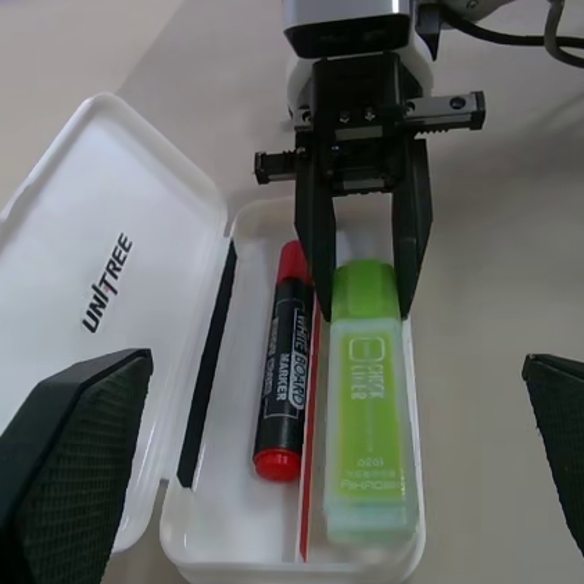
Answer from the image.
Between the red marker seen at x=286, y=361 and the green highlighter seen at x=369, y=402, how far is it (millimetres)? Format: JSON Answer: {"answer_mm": 49}
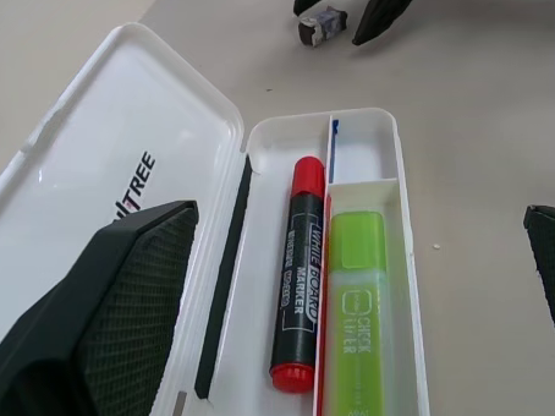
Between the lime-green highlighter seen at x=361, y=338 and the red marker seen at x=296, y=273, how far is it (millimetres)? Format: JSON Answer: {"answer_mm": 43}
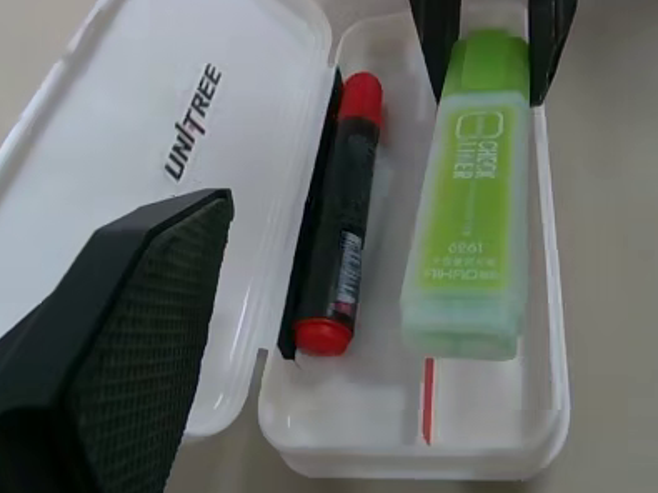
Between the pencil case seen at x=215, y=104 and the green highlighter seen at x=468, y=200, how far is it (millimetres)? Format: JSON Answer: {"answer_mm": 103}
